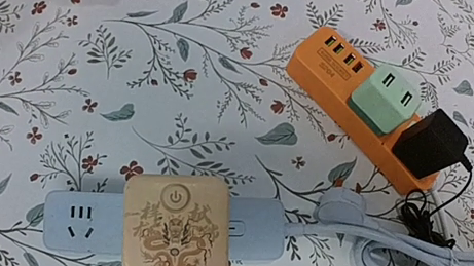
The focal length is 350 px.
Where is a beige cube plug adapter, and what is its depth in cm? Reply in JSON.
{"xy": [177, 215], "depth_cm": 18.0}
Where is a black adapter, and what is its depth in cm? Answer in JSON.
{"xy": [430, 146], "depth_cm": 21.1}
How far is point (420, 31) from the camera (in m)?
0.310
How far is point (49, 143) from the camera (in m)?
0.272
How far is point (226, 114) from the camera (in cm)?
28.2
